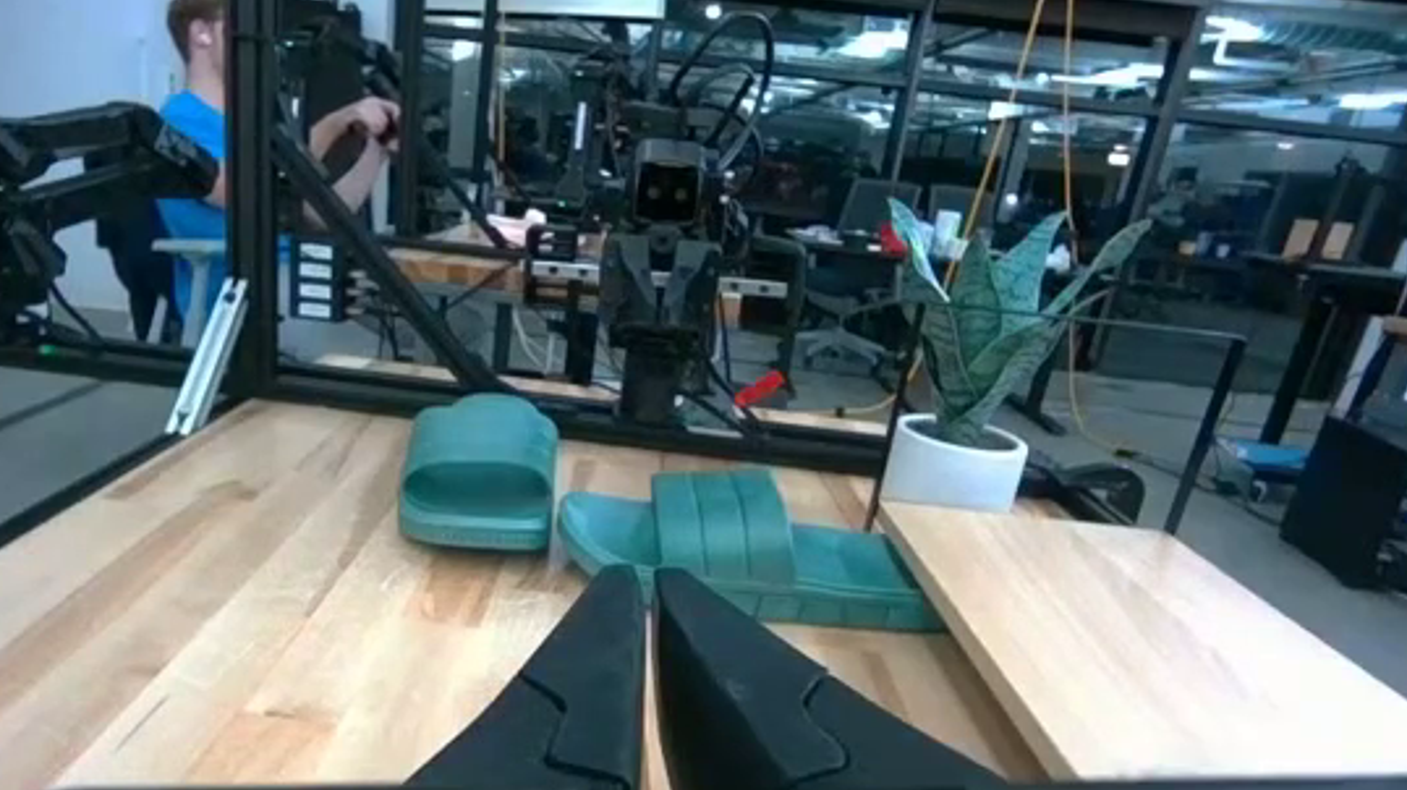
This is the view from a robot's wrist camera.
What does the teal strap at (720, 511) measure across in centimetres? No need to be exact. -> About 7 cm.
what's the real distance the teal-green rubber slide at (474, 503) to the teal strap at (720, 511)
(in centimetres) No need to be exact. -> About 15 cm.
